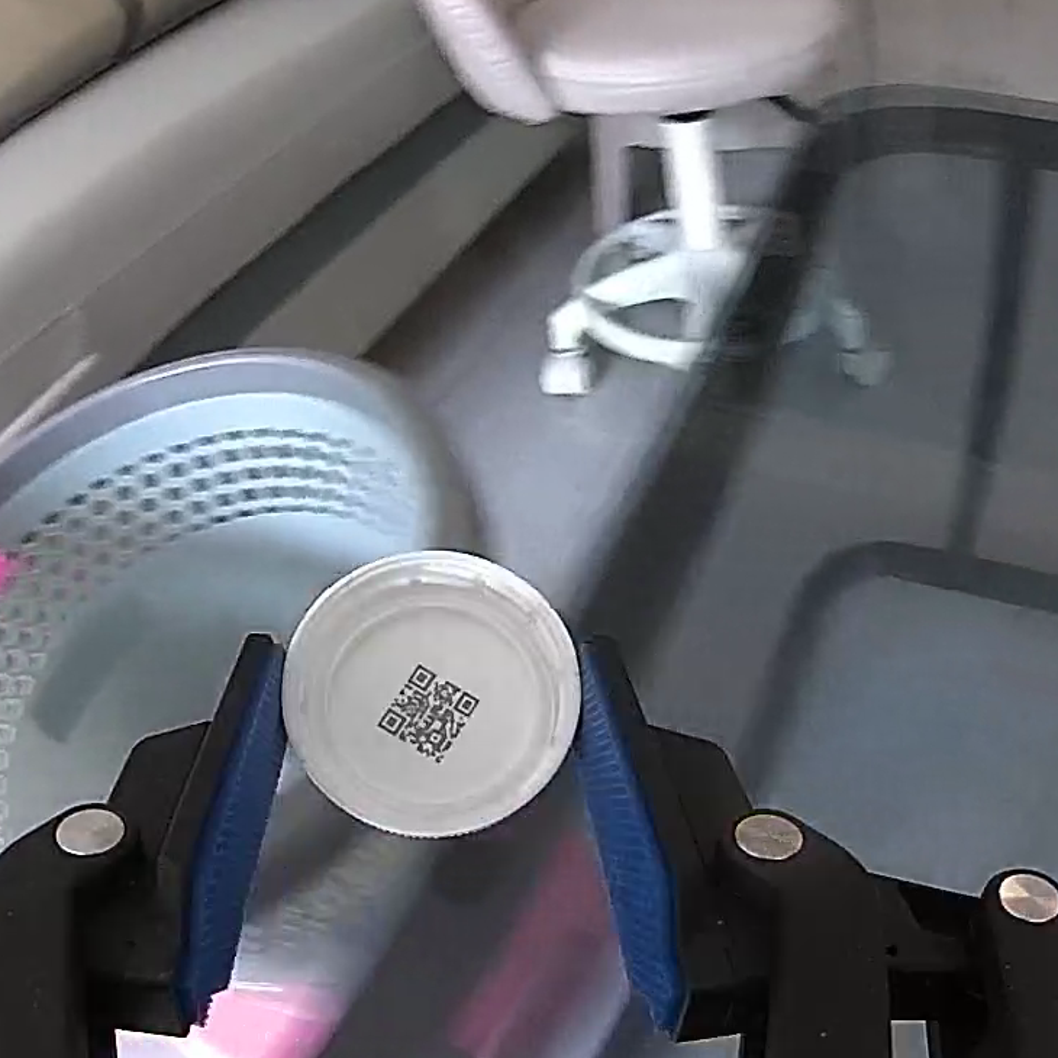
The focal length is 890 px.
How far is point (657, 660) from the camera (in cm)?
25.6
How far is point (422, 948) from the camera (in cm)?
20.7
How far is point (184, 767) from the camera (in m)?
0.089
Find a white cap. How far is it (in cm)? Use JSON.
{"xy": [434, 679], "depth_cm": 12.2}
